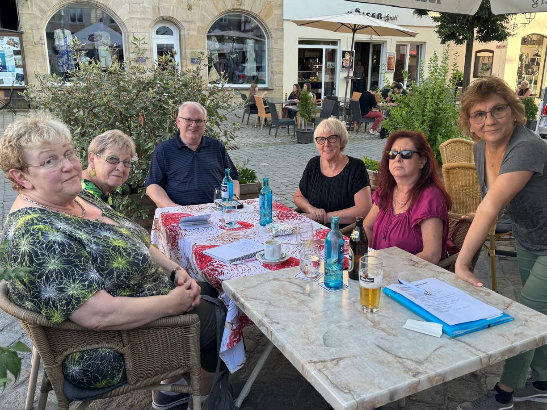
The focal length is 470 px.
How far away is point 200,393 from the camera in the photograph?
7.13 feet

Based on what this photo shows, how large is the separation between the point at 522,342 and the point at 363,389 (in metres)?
0.63

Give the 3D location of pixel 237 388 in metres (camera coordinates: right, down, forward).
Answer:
(-0.19, 0.99, 2.56)

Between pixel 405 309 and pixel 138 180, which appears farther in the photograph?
pixel 138 180

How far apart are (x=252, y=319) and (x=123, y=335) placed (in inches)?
22.0

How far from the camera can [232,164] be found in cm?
426

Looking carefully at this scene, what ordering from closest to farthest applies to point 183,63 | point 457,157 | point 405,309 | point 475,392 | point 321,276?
point 405,309, point 321,276, point 475,392, point 457,157, point 183,63

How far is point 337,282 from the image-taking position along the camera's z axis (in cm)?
199

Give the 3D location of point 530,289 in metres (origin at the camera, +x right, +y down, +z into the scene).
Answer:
(1.27, 0.42, 2.25)

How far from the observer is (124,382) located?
204cm

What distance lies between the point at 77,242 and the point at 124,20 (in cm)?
1446

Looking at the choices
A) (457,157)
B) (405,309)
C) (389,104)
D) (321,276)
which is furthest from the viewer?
(389,104)

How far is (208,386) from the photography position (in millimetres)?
2426

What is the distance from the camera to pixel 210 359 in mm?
2340

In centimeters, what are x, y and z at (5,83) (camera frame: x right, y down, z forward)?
(-747, -339, 1351)

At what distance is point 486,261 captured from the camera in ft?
14.5

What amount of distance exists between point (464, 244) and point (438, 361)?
0.80m

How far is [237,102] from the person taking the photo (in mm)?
16260

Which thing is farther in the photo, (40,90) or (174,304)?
(40,90)

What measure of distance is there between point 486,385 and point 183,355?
1.71m

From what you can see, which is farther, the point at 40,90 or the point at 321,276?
the point at 40,90

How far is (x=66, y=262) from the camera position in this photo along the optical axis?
5.81 ft

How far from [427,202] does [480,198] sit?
5.05 feet
